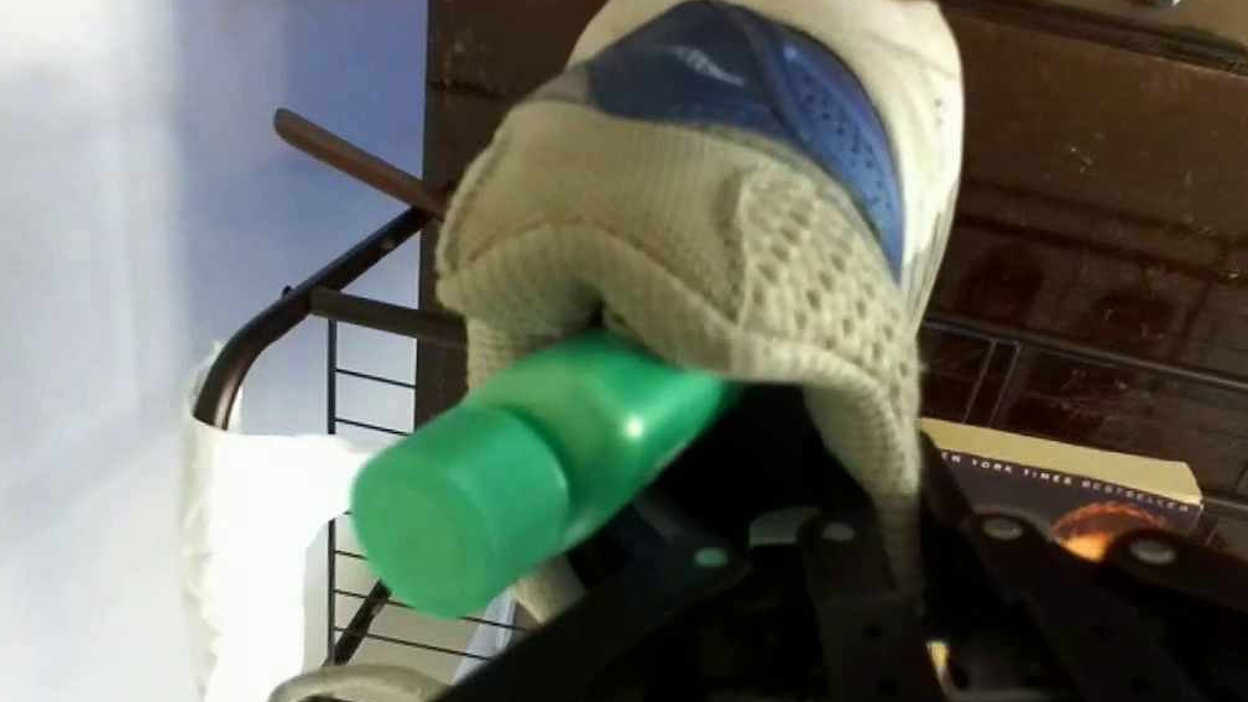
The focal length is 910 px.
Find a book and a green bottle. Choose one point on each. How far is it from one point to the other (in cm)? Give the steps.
Book: at (1091, 494), depth ~ 42.0 cm
Green bottle: at (502, 482), depth ~ 10.5 cm
Gap in the image plane ~ 20.4 cm
Depth gap = 42.0 - 10.5 = 31.5 cm
Total distance = sqrt(gap in the image plane**2 + depth gap**2) = sqrt(20.4**2 + 31.5**2) = 37.5 cm
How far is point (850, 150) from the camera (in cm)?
13.0
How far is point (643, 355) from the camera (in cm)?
12.3
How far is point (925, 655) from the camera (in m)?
0.094
